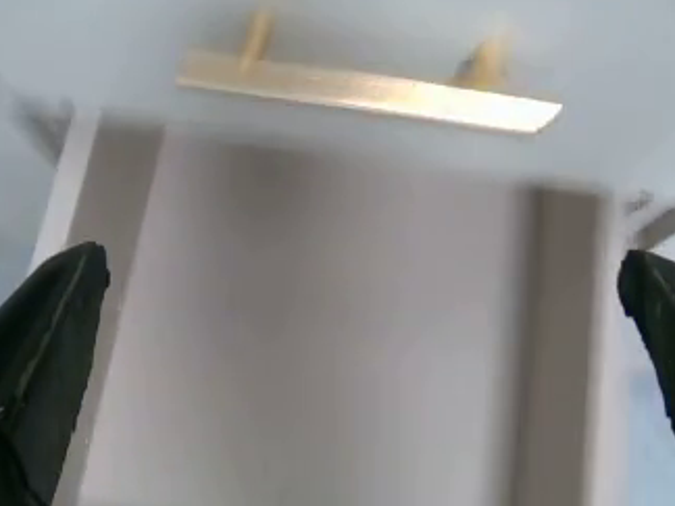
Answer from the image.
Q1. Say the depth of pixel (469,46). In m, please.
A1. 0.31 meters.

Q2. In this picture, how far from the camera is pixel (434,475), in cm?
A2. 51 centimeters.

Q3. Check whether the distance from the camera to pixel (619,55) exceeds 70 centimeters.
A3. No.

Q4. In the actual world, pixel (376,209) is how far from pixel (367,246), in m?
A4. 0.04 meters.

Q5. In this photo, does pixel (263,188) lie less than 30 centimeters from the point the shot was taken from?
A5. No.

